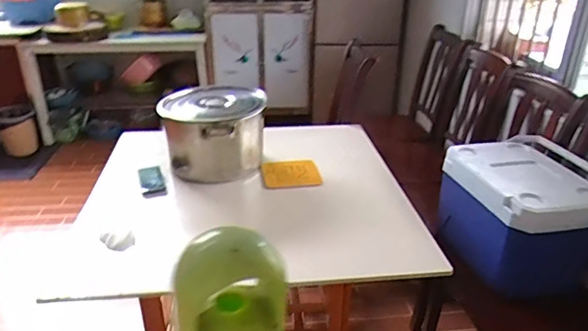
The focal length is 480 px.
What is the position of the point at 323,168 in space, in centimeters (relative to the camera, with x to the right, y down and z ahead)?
(11.1, 1.0, 183.6)

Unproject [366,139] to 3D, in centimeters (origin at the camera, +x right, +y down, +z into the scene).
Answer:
(29.5, -10.6, 196.0)

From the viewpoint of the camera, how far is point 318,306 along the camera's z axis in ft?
5.464

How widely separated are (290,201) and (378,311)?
646 mm

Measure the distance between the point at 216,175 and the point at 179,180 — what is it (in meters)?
0.128

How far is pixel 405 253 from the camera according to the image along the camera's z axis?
149.6 cm

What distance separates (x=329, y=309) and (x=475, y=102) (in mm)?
1604

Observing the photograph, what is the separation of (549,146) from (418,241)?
1.805ft

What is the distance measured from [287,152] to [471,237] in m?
0.738

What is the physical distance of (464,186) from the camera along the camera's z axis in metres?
1.505

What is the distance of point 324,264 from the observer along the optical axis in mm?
1641

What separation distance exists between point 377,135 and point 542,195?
1226mm

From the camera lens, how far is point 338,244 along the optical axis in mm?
1604

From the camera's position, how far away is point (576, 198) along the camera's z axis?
126.7 centimetres

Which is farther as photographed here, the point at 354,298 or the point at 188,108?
the point at 354,298

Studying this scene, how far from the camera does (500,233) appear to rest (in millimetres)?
1369

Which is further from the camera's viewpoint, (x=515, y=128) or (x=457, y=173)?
(x=515, y=128)

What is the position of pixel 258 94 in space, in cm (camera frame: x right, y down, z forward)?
(-13.1, -26.1, 176.5)

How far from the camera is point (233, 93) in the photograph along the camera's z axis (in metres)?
1.735

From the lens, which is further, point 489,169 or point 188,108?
point 188,108

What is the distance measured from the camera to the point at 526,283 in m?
1.423

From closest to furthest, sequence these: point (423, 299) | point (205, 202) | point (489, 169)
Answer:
point (489, 169) → point (205, 202) → point (423, 299)

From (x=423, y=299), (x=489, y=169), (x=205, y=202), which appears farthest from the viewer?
(x=423, y=299)
